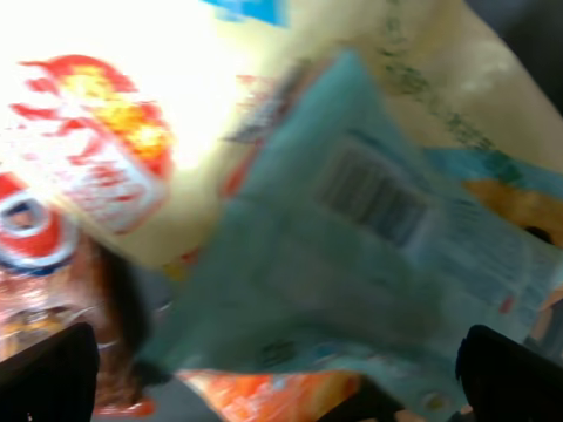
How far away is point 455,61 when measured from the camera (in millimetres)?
114

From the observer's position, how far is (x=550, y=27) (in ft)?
0.475

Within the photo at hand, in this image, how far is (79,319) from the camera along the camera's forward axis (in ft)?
0.386

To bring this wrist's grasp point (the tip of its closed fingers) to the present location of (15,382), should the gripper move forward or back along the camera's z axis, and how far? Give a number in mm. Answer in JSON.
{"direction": "back", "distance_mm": 26}

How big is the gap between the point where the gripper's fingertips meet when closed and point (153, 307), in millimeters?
64

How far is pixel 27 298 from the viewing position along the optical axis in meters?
0.110

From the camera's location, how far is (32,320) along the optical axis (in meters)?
0.112

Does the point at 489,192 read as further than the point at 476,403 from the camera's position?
Yes

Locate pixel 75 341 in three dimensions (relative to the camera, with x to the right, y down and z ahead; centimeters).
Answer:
(-4.9, 3.1, 8.9)

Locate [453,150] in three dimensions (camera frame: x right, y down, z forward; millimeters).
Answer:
(57, -20, 127)

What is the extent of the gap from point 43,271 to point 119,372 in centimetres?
4.5

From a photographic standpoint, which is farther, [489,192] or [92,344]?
[489,192]

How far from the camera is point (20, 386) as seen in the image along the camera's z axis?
7.0 centimetres

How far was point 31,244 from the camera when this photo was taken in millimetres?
106

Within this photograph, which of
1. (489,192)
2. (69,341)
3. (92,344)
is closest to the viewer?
(69,341)

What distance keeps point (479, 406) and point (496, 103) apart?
0.088 meters

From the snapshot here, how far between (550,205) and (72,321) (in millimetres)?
162

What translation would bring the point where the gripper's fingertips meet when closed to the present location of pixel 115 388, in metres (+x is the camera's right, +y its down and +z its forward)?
(-0.055, 0.028, 0.035)

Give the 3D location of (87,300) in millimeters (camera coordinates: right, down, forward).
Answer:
(-61, 28, 117)

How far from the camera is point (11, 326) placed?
110 millimetres

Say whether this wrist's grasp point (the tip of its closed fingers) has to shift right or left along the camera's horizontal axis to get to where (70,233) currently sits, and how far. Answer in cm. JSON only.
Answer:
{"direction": "left", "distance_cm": 5.9}

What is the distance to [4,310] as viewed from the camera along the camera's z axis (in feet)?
0.357

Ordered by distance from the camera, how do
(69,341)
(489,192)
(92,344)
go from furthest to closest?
(489,192)
(92,344)
(69,341)

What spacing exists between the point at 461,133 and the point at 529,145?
2.2cm

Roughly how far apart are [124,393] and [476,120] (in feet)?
0.496

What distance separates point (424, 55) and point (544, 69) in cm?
7.3

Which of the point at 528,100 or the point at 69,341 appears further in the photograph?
the point at 528,100
